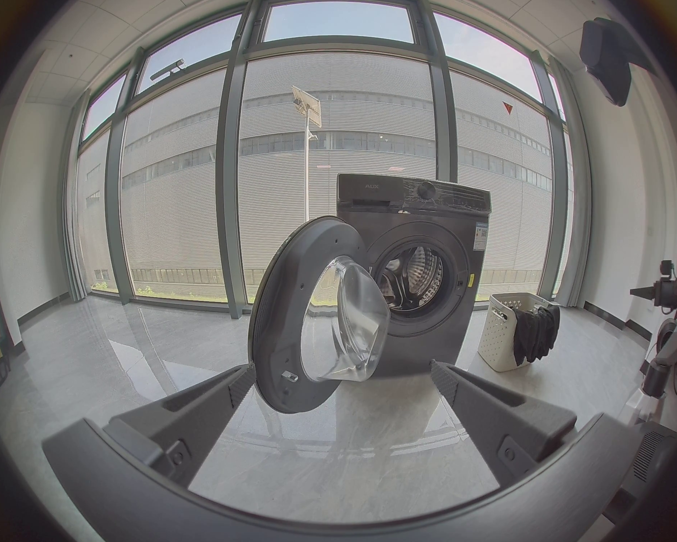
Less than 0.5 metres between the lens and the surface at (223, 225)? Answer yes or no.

No

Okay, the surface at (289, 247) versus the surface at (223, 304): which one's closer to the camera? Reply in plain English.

Going with the surface at (289, 247).

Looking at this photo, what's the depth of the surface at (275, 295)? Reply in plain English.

About 0.26 metres from the camera.

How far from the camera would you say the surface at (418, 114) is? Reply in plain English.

I'd say 1.03 metres.

